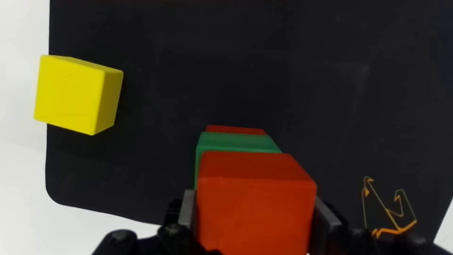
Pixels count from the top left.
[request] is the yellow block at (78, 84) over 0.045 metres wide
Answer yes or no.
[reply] Yes.
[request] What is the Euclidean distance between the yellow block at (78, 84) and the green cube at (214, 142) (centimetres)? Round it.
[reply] 11 centimetres.
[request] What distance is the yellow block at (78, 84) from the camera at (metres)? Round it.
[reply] 0.25 metres.
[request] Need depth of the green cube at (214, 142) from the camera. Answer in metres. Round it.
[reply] 0.22 metres.
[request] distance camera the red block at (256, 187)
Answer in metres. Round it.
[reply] 0.15 metres.
